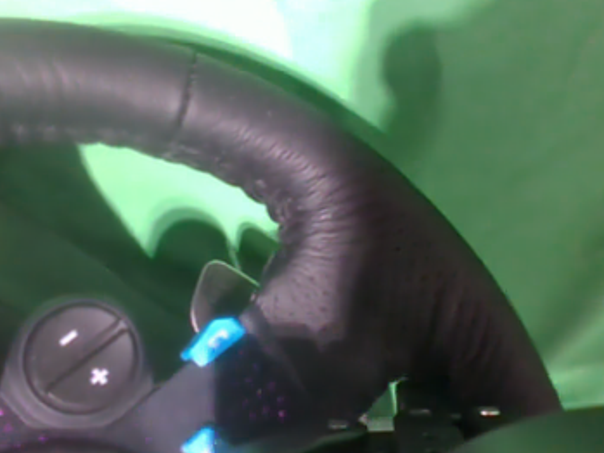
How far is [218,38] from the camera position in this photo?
11.30 inches

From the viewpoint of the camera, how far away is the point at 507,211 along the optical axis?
296 millimetres

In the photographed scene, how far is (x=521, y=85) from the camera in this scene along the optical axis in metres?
0.278

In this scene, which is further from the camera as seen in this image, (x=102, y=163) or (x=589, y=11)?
(x=102, y=163)

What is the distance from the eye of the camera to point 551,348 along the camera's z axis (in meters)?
0.315

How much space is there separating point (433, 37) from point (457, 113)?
0.029 m

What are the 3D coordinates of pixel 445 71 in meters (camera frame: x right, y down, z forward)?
(0.051, -0.055, 0.280)

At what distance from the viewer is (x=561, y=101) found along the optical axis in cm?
27.8

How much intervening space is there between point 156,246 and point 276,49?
0.094m

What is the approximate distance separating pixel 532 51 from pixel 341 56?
6.6cm

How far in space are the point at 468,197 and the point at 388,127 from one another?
41 mm

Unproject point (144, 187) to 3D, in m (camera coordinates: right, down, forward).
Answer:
(-0.062, -0.015, 0.309)

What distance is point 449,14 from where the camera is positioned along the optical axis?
273 millimetres

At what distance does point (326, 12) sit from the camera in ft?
0.913

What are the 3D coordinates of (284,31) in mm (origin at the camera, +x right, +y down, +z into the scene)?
(-6, -71, 283)

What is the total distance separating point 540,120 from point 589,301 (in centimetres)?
7.6

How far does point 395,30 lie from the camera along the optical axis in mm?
277

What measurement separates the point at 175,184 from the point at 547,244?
14.5 centimetres

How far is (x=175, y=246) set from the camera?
0.317m
